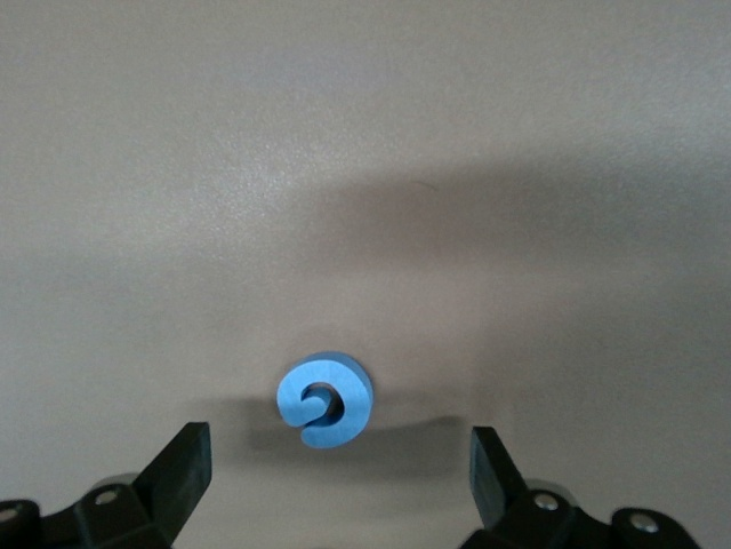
**To point my fingers straight at the blue curled letter, up or down in my image?
[A] down [B] up**
B

